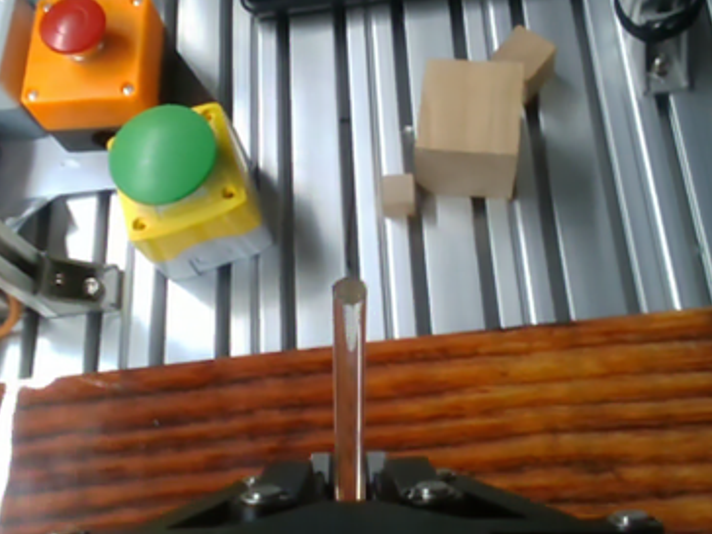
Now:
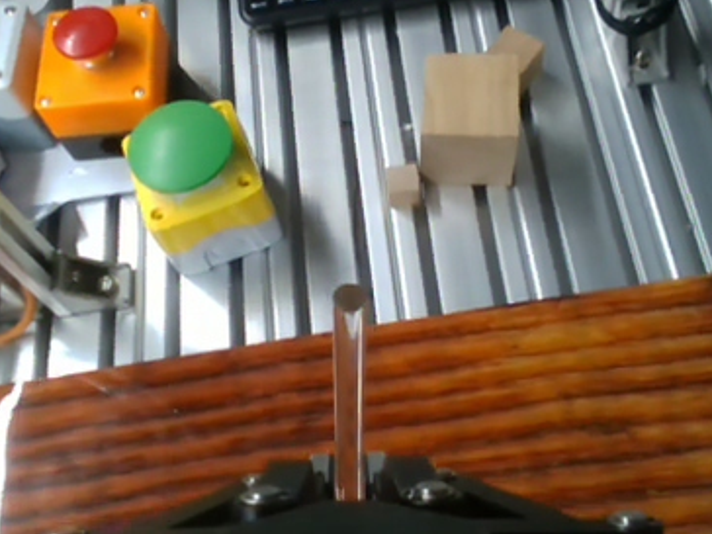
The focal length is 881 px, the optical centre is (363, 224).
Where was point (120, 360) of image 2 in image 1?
[105, 366]
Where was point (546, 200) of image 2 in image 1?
[547, 214]
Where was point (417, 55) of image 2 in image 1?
[422, 52]
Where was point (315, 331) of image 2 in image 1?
[301, 346]
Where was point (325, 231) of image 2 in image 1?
[317, 238]
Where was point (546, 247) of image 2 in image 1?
[544, 266]
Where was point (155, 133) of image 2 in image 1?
[139, 140]
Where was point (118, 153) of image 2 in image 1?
[107, 151]
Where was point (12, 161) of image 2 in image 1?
[5, 150]
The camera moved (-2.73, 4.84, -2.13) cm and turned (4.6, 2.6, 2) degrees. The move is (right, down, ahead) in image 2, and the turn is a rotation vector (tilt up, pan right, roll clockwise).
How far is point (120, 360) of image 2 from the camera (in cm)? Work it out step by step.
Match in image 1: (105, 366)
Lens distortion: small
With the camera's turn undone = (105, 366) rotated by (-4.6, -2.6, -2) degrees = (63, 452)
Shift in y = 452 − 360 = 92 px
Pixels from centre = 452 − 224 = 228 px
Depth = (focal length × move down − pixels from centre × move ahead) ÷ shift = (881 × 4.84 − 228 × (-2.13)) ÷ 92 = (4264.04 − (-485.64)) ÷ 92 = 4749.68 ÷ 92 = 51.6 cm
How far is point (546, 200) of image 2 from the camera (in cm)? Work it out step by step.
Match in image 1: (547, 214)
Lens distortion: small
With the camera's turn undone = (547, 214) rotated by (-4.6, -2.6, -2) degrees = (507, 279)
Shift in y = 279 − 200 = 79 px
Pixels from centre = 279 − 224 = 55 px
Depth = (focal length × move down − pixels from centre × move ahead) ÷ shift = (881 × 4.84 − 55 × (-2.13)) ÷ 79 = (4264.04 − (-117.15)) ÷ 79 = 4381.19 ÷ 79 = 55.5 cm
